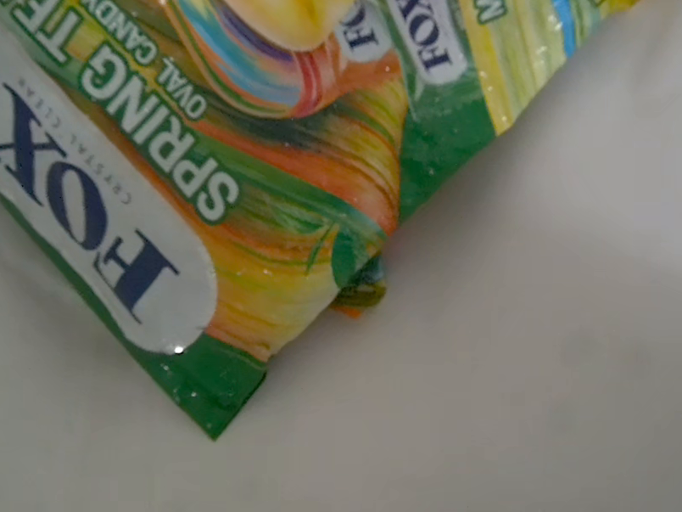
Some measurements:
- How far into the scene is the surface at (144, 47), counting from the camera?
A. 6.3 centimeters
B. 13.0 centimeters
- B
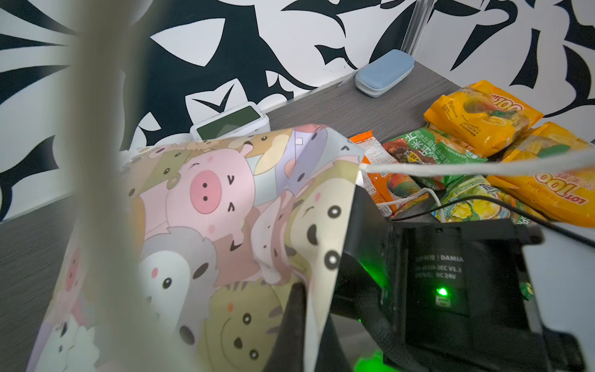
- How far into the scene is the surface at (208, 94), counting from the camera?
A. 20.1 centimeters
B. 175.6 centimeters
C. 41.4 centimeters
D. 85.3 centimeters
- C
